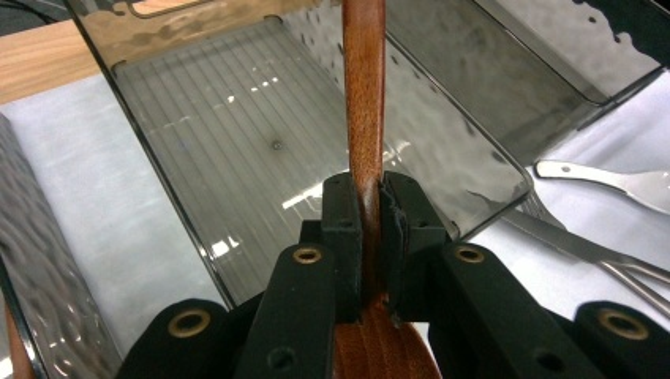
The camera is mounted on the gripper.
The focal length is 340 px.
(1) Is the wooden spoon located at (x=364, y=117) more remote from the camera than the point at (x=553, y=264)? Reply YES or NO.
Solution: NO.
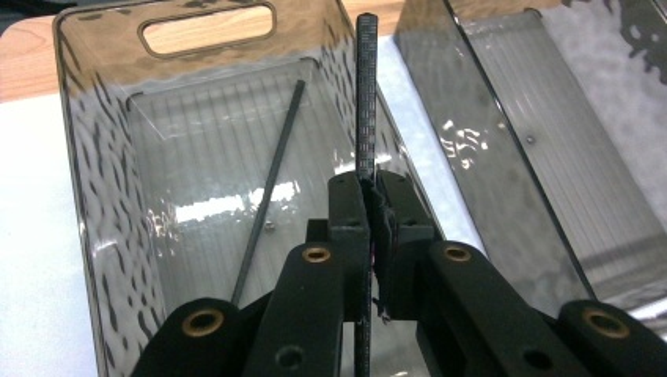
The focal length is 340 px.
(2) Is the point at (x=538, y=330) more remote from the camera than the point at (x=535, y=79)? Reply YES or NO.
Solution: NO.
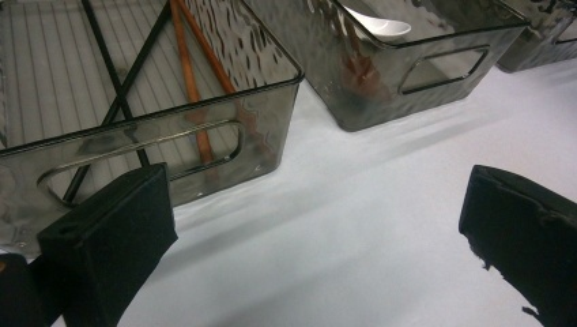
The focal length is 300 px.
(3) Is the point at (x=543, y=305) more remote from the camera than the white spoon located at (x=381, y=27)? Reply YES or NO.
Solution: NO.
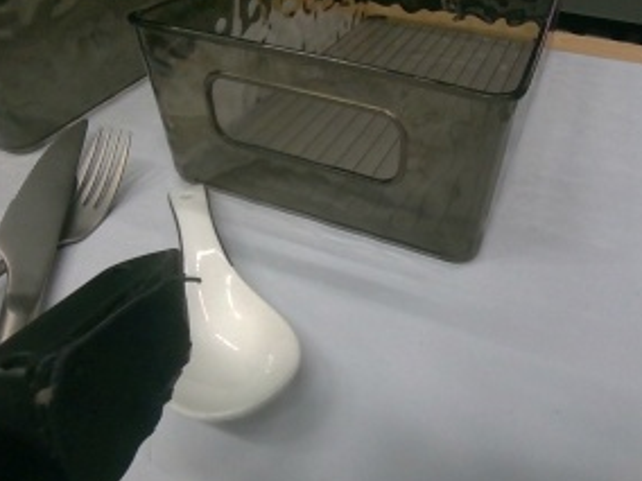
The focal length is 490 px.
(4) Is the white spoon located at (x=227, y=319) more remote from the camera than the point at (x=59, y=134)? Reply YES or NO.
Solution: NO.
